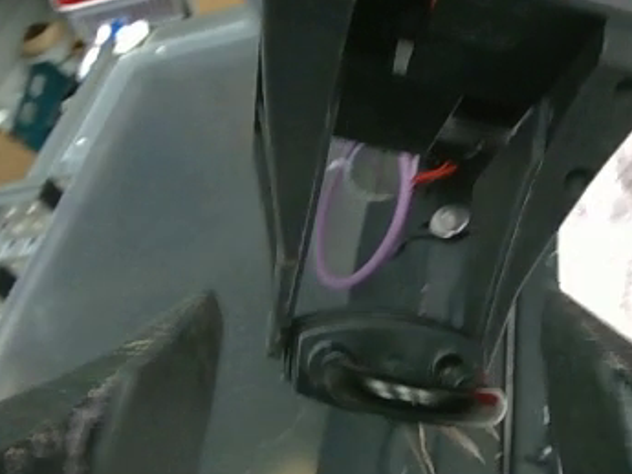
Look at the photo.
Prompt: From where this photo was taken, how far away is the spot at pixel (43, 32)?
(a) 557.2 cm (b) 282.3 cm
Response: (b) 282.3 cm

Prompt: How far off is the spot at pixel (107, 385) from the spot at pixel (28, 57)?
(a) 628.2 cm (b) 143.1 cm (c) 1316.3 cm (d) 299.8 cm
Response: (d) 299.8 cm

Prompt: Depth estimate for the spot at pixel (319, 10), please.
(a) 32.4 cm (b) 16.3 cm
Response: (b) 16.3 cm

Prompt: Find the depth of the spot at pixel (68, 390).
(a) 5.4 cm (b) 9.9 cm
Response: (b) 9.9 cm

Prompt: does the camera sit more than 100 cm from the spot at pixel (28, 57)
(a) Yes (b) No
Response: (a) Yes

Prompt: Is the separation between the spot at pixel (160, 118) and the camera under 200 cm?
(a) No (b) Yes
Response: (b) Yes

